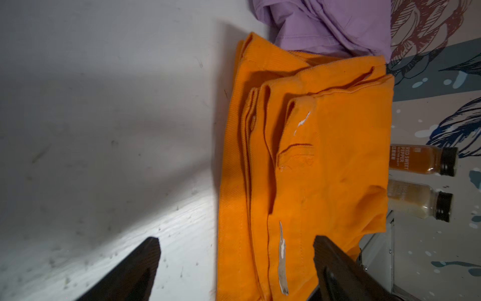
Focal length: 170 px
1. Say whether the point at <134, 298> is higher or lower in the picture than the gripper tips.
Lower.
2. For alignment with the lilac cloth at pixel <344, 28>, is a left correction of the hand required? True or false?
False.
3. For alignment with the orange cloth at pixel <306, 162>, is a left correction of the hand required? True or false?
False.
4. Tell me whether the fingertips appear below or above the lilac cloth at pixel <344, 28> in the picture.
Below.
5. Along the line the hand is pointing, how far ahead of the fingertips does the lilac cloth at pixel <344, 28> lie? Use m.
0.179 metres.
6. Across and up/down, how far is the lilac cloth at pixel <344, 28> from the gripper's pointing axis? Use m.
0.129 metres to the right and 0.116 metres up.
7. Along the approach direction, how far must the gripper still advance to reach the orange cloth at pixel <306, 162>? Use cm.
8.0 centimetres.
